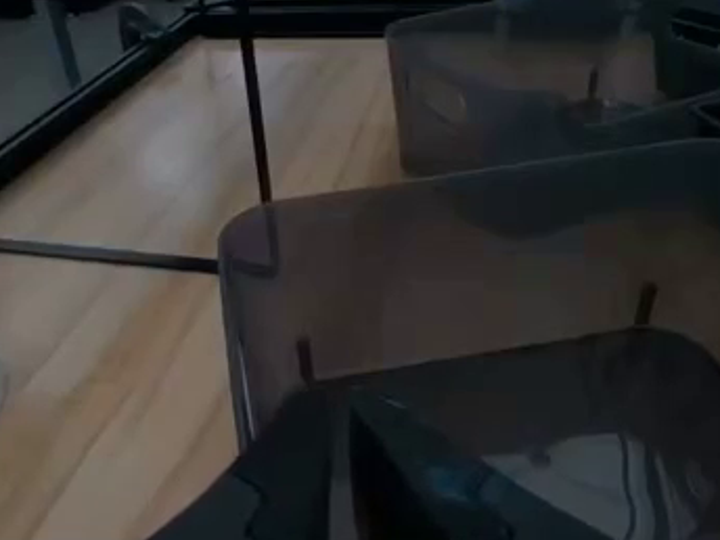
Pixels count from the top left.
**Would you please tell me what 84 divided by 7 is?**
12

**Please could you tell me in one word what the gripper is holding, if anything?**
Nothing

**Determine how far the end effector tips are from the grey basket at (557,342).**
~210 millimetres.

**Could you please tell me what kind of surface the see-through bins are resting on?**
A light wood-look surface

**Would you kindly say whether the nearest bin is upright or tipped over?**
Upright

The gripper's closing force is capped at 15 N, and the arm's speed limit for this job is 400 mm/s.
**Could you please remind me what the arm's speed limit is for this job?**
The arm's speed limit for this job is 400 mm/s.

